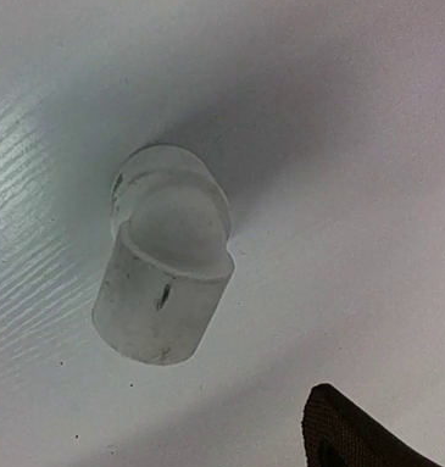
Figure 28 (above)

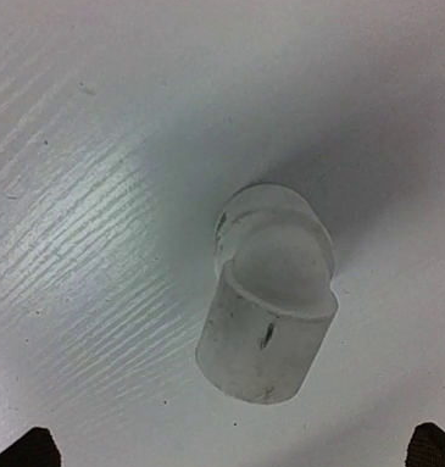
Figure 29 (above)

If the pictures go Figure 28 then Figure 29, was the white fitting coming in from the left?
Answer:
yes
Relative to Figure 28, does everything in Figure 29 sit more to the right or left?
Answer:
right
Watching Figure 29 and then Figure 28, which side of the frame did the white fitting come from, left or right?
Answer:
right
